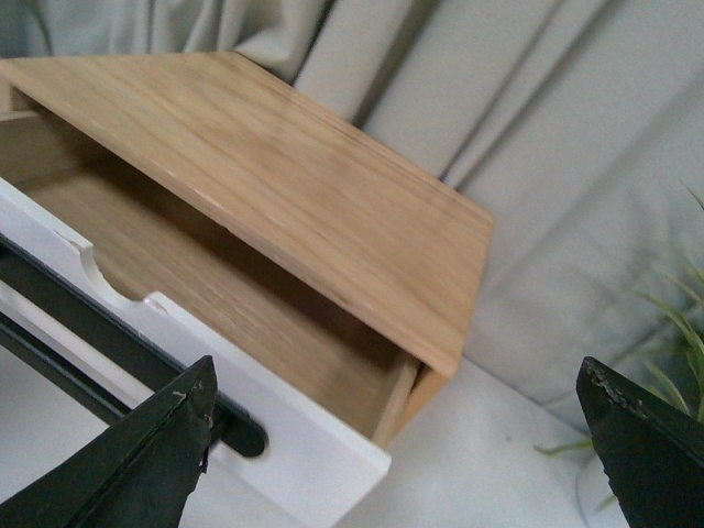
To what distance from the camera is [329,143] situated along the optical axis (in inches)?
16.87

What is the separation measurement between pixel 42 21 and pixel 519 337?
0.760 m

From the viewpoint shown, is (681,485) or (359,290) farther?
(359,290)

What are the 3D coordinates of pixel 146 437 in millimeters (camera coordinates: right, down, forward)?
(-34, 28, 72)

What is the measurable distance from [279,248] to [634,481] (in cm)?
21.3

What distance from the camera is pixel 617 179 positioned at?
0.444 m

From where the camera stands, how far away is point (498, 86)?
16.44 inches

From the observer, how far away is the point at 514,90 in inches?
16.42

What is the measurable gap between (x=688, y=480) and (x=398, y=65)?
1.553ft

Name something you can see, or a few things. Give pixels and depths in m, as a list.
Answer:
- drawer (318, 439): 0.201 m

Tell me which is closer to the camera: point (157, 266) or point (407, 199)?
point (157, 266)

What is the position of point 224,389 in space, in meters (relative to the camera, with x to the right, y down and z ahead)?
(-0.062, 0.058, 0.211)

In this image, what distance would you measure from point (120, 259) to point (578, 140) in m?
0.421

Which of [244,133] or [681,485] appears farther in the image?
[244,133]

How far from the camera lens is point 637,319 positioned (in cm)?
50.2

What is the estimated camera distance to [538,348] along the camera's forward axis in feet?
1.845

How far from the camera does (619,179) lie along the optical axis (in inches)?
17.47

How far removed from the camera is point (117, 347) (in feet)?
0.717
